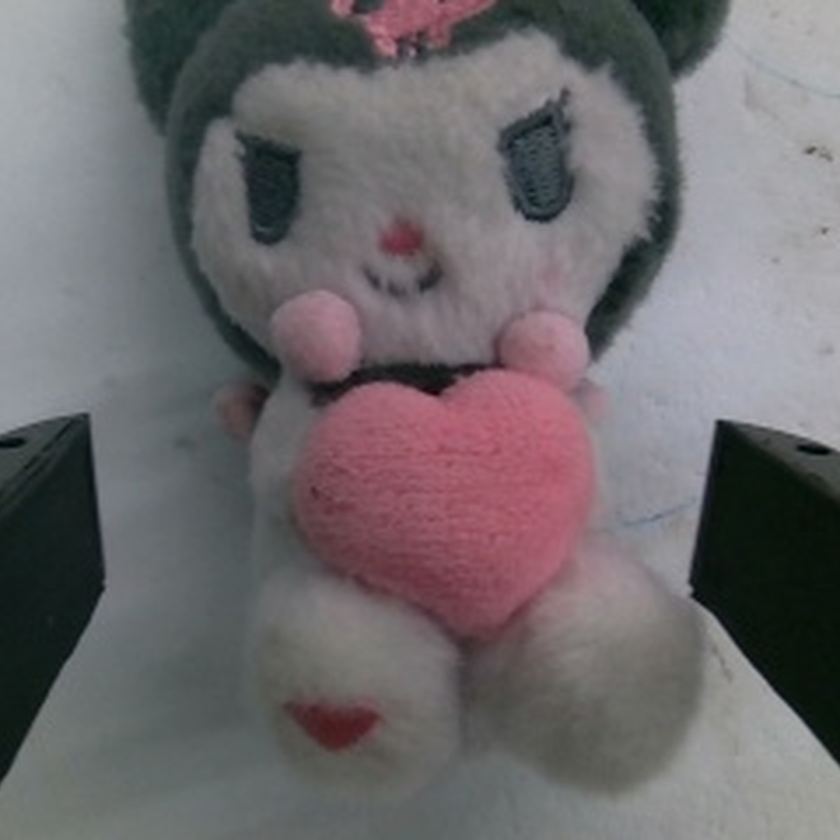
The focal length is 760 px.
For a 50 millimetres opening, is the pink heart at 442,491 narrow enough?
yes

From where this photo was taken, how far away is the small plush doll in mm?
Looks like 77 millimetres.

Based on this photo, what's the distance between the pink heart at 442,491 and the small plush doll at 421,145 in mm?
Roughly 35 millimetres in a straight line.

